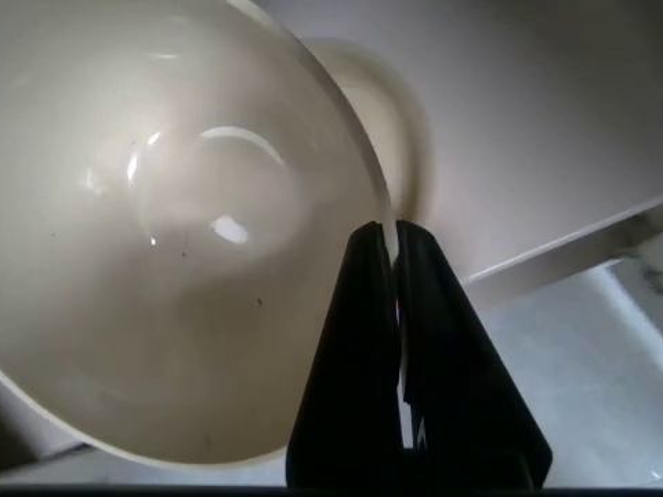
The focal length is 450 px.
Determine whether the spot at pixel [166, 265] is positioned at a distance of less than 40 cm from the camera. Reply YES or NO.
YES
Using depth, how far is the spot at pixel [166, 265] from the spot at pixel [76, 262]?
The spot at pixel [166, 265] and the spot at pixel [76, 262] are 3.3 cm apart.
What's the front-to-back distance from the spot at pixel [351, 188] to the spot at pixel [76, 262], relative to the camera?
The depth of the spot at pixel [76, 262] exceeds that of the spot at pixel [351, 188] by 2.7 cm.
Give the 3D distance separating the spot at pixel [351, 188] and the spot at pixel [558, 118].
Measured in 3D, the distance from the spot at pixel [351, 188] to the spot at pixel [558, 118] is 10.7 cm.
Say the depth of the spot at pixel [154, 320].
Looking through the camera, the spot at pixel [154, 320] is about 19.1 cm away.
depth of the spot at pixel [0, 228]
The distance from the camera to the spot at pixel [0, 228] comes out to 16.4 cm.
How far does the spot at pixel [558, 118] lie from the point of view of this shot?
The camera sees the spot at pixel [558, 118] at a depth of 19.3 cm.
